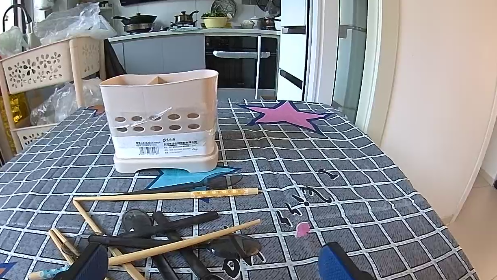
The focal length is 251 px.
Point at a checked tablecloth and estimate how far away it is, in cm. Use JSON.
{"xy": [340, 180], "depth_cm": 32.1}
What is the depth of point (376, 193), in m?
0.290
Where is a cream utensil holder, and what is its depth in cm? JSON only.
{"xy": [164, 128], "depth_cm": 31.5}
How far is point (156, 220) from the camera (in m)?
0.263
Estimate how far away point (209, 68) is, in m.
1.908
